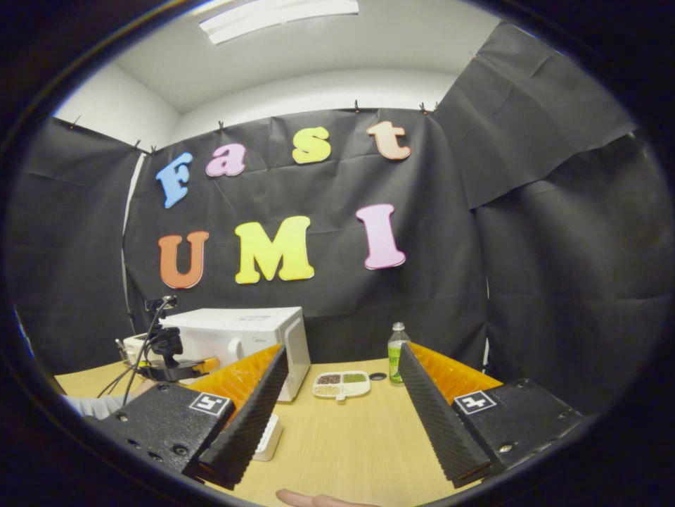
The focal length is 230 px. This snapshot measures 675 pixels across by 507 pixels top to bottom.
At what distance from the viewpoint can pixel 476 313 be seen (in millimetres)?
808

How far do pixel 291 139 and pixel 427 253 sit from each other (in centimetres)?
93.4

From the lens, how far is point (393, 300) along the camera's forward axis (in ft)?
2.901

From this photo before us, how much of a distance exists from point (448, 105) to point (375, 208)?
78.3 centimetres

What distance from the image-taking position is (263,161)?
3.372 ft

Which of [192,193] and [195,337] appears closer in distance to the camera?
[195,337]

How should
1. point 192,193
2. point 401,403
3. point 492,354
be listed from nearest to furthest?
point 401,403, point 492,354, point 192,193

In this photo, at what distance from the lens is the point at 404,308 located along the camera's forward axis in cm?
87.3

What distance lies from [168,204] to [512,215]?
64.37 inches

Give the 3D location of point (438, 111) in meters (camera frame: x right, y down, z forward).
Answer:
(0.567, -0.906, 0.925)

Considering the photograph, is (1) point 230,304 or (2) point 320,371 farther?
(1) point 230,304

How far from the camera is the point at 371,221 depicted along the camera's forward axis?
3.076 feet

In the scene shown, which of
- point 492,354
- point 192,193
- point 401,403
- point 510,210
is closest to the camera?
point 401,403

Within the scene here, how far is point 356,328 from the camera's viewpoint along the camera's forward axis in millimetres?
878

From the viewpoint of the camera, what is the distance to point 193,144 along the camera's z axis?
3.414ft

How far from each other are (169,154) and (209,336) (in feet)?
4.534

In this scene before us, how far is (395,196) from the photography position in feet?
3.085

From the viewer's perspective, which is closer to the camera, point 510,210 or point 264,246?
point 510,210

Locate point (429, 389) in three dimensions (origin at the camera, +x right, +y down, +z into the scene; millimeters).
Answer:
(46, 76, 85)

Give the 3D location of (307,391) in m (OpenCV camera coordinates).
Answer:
(-0.088, 0.463, 0.543)

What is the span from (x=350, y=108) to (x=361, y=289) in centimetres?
113.6

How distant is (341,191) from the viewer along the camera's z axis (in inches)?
38.75

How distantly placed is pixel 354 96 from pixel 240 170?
3.310 ft
